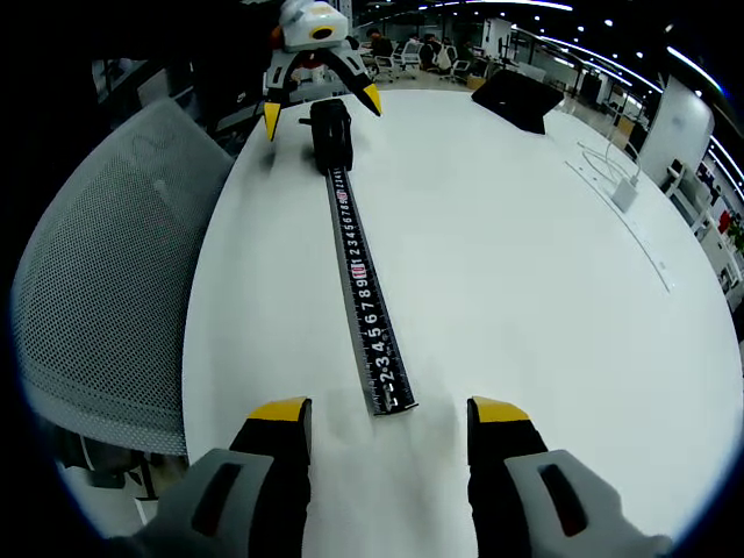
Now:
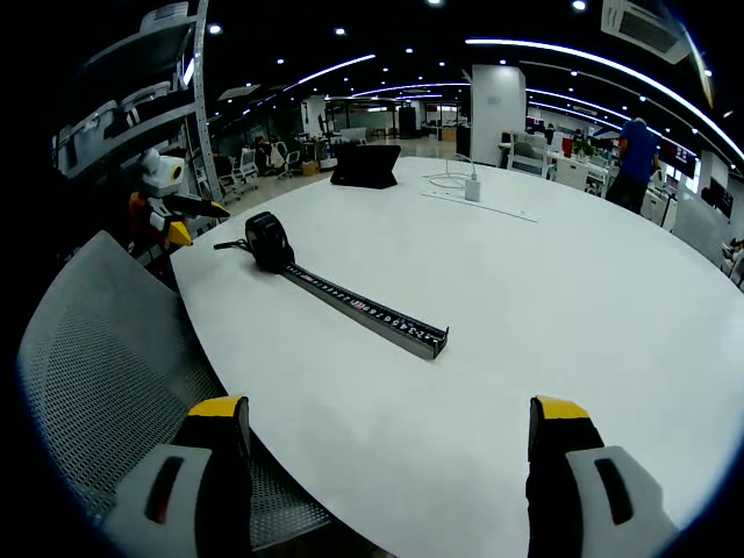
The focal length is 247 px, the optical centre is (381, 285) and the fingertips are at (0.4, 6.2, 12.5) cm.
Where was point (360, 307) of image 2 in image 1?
[358, 277]
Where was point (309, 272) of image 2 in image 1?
[352, 190]
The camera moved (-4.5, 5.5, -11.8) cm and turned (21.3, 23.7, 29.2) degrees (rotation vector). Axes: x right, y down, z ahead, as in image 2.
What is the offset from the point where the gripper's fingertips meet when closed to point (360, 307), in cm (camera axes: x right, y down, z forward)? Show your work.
In image 1: (358, 277)
Lens distortion: small
Corrected for the turn = (358, 277) rotated by (-21.3, -23.7, -29.2) degrees = (267, 420)
Parallax in y = 420 - 307 = 113 px
Pixels from centre = 420 - 285 = 135 px
Depth = (focal length * move down - pixels from centre * move ahead) / parallax = (247 * 5.5 - 135 * (-11.8)) / 113 = (1358.5 - (-1593)) / 113 = 2951.5 / 113 = 26.1 cm
Right of the camera = (x - centre x) * depth / focal length = (360 - 381) * 26.1 / 247 = -2.2 cm
Down from the camera = (y - centre y) * depth / focal length = (307 - 285) * 26.1 / 247 = 2.3 cm
From the fingertips = (right, down, depth) - fingertips = (-2.2, 2.3, 26.1) - (0.4, 6.2, 12.5) = (-2.6, -3.9, 13.6) cm
Between the fingers? no
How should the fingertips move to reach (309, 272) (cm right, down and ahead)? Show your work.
In image 1: (352, 190)
Lens distortion: small
Corrected for the turn = (352, 190) rotated by (-21.3, -23.7, -29.2) degrees = (219, 333)
Parallax in x = 219 - 309 = -90 px
Pixels from centre = 219 - 381 = -162 px
Depth = (focal length * move right - pixels from centre * move ahead) / parallax = (247 * (-4.5) - (-162) * (-11.8)) / (-90) = (-1111.5 - 1911.6) / (-90) = -3023.1 / (-90) = 33.6 cm
Right of the camera ≈ -10.1 cm
Down from the camera ≈ -1.7 cm
From the fingertips = (right, down, depth) - fingertips = (-10.1, -1.7, 33.6) - (0.4, 6.2, 12.5) = (-10.5, -7.9, 21.1) cm
Between the fingers? no
